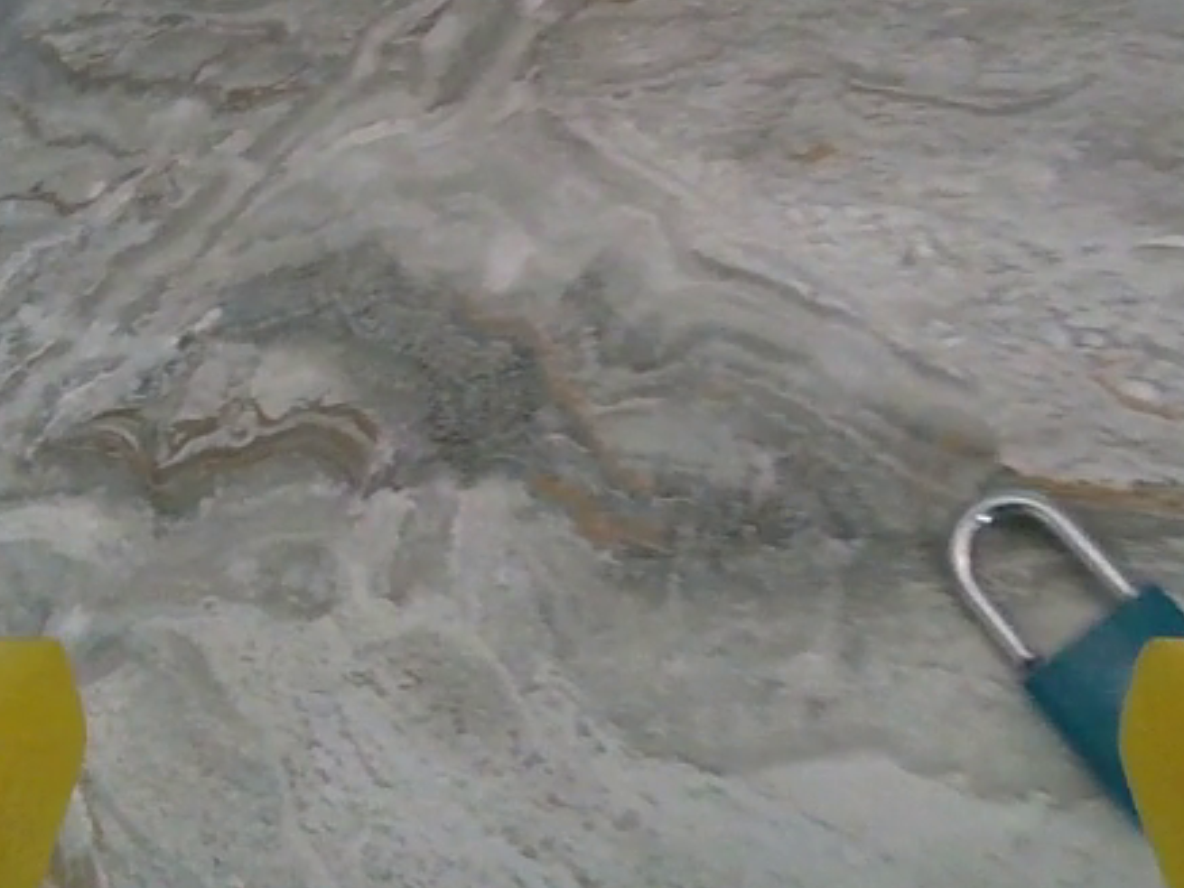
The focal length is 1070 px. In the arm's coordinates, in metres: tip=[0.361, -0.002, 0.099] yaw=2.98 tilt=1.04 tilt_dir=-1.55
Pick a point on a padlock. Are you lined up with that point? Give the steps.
Padlock: at (1071, 632)
Going straight down, the gripper lands at: (755, 817)
Offset right in the picture ≈ 0.050 m
Offset up in the picture ≈ 0.023 m
Picture right, in the arm's axes = (cos(yaw), sin(yaw)) = (cos(2.98), sin(2.98)) = (-0.987, 0.161)
Picture up, in the arm's axes = (-sin(yaw), cos(yaw)) = (-0.161, -0.987)
Move = offset right × picture right + offset up × picture up = 0.050 × (-0.987, 0.161) + 0.023 × (-0.161, -0.987) = (-0.053, -0.015) m
Goal = tip + move = (0.361, -0.002) + (-0.053, -0.015) = (0.308, -0.017) m
Length of the move = √((-0.053)² + (-0.015)²) = 0.055 m
Lined up (within 0.02 m)? 0.055 ≥ 0.02, so no
